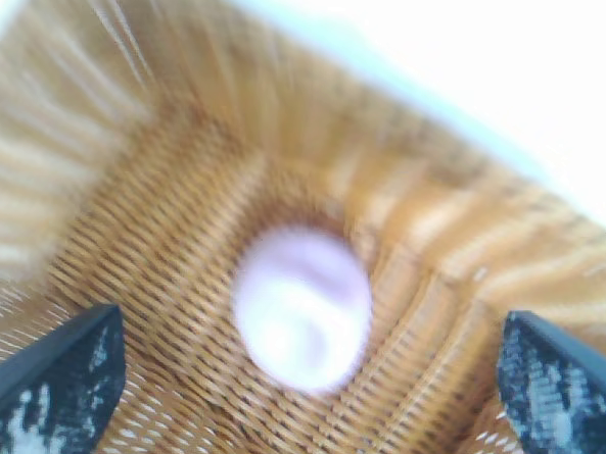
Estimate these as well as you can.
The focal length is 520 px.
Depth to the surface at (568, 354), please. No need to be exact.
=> 4in
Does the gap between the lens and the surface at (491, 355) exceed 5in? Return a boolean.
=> true
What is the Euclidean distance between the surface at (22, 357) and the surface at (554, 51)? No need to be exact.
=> 10in
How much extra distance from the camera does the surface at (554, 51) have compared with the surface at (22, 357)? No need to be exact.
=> 6in
